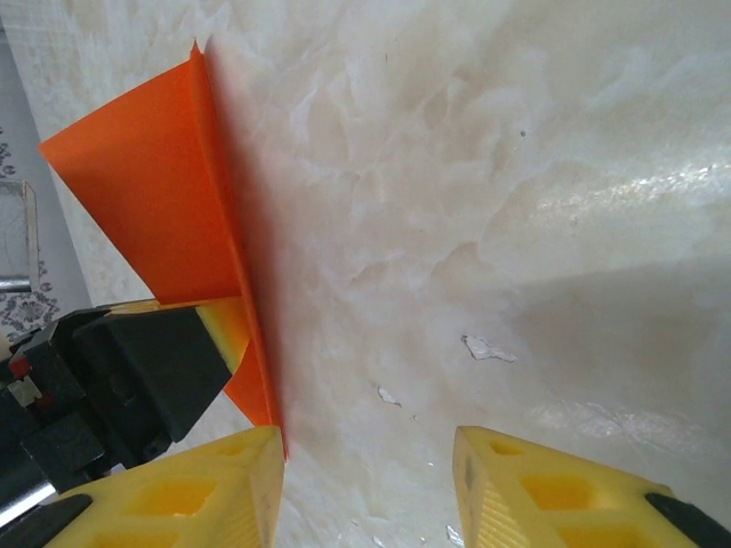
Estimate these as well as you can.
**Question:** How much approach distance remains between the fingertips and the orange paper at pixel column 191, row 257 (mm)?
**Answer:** ~132 mm

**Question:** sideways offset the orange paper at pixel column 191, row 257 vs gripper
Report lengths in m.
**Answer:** left: 0.084 m

